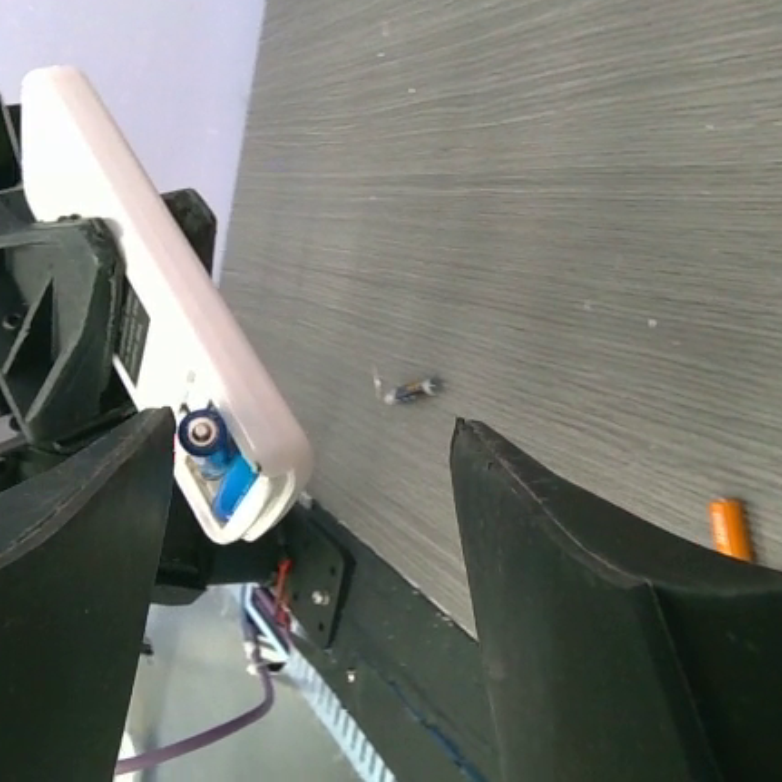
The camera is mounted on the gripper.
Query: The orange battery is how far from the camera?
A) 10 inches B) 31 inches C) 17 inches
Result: A)
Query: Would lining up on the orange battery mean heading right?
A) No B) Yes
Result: B)
